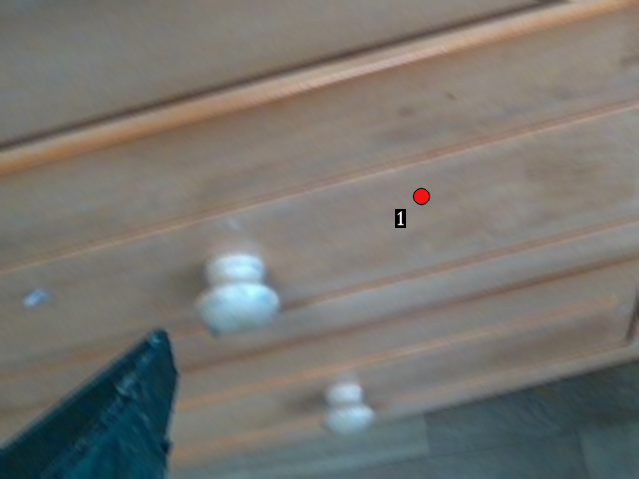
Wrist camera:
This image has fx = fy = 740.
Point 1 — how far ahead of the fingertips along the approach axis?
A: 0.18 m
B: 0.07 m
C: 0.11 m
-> C: 0.11 m
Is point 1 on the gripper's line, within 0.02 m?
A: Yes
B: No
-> B: No
